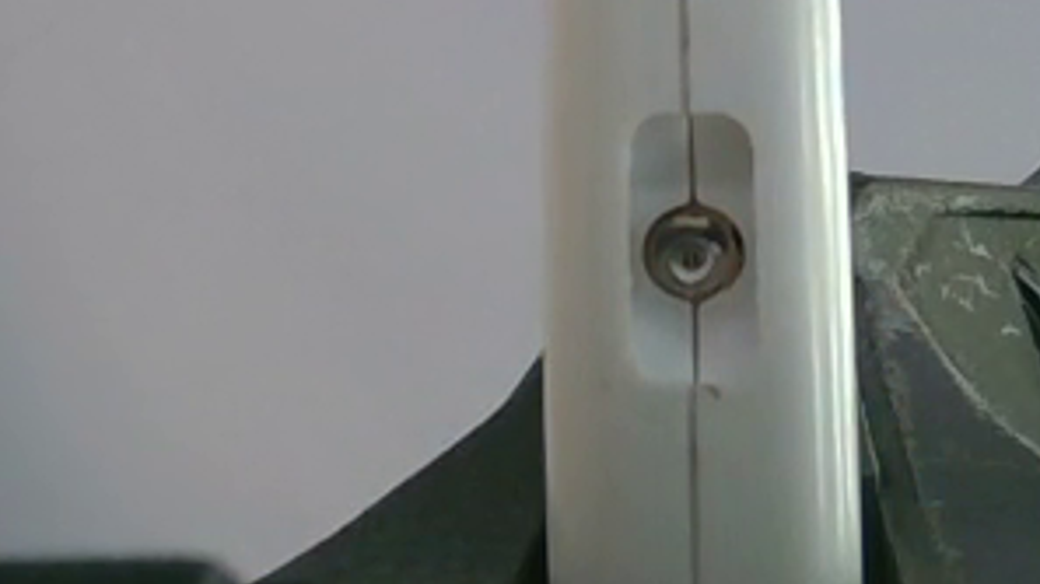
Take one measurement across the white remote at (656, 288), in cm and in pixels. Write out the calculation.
True size ≈ 1.7 cm
Opposite edges: (549, 291), (850, 285)
Apparent size = √((850 - 549)² + (291 - 285)²) = 301 px
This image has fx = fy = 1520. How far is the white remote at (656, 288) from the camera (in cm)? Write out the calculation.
Distance from the camera = focal length · true size / apparent size = 1520 · 1.7 / 301 = 8.6 cm
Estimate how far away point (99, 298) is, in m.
0.807
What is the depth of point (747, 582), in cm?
8.3
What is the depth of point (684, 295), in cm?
8.7
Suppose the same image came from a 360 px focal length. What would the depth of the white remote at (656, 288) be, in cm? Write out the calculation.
Distance from the camera = focal length · true size / apparent size = 360 · 1.7 / 301 = 2.0 cm
